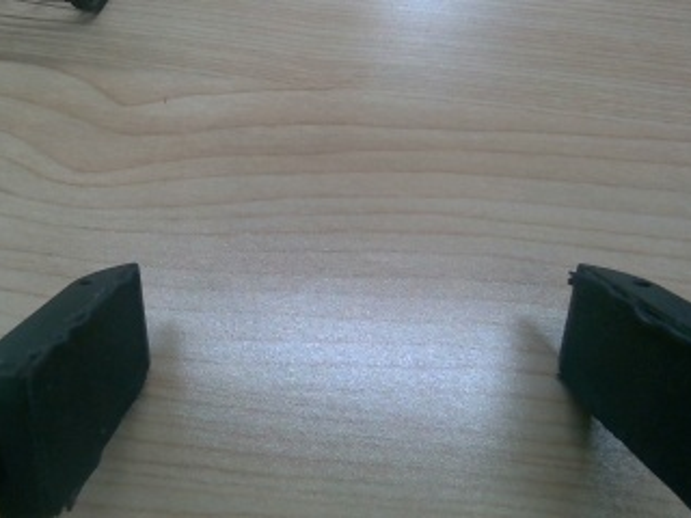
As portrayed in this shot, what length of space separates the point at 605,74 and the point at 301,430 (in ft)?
0.45

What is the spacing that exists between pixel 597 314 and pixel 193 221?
8.9cm

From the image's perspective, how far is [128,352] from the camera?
7.6 cm

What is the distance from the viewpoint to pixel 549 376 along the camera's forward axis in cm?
10.4

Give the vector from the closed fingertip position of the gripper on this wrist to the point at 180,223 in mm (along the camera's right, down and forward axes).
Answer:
(-42, -15, 3)

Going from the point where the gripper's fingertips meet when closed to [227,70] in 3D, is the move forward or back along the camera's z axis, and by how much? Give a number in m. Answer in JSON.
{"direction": "forward", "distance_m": 0.028}

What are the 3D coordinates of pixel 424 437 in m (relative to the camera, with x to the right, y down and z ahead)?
(0.016, 0.036, 0.096)

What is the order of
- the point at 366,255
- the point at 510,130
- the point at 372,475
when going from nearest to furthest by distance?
the point at 372,475, the point at 366,255, the point at 510,130

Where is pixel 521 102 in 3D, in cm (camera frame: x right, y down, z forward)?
(5.1, -4.6, 14.1)

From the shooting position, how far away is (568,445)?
9.8cm

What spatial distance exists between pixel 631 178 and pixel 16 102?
175mm

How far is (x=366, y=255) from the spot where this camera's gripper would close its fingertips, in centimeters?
0.8

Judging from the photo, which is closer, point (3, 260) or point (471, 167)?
point (3, 260)

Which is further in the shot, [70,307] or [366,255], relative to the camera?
[366,255]

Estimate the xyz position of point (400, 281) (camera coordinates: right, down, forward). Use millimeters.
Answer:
(13, 5, 112)

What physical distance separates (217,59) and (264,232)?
0.07m

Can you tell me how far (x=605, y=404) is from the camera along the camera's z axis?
0.08 metres

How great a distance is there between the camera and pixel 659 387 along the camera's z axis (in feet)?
0.23

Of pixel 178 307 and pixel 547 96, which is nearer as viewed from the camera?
pixel 178 307

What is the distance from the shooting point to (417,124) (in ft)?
0.44

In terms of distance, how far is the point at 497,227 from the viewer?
0.396 feet

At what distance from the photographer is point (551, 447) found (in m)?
0.10

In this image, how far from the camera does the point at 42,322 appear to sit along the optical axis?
0.06 m

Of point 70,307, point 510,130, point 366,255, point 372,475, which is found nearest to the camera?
point 70,307

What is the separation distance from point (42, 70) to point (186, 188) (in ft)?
0.22

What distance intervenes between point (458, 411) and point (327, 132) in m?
0.08

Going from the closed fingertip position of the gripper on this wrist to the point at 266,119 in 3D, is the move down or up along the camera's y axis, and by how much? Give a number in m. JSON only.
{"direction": "up", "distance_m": 0.046}
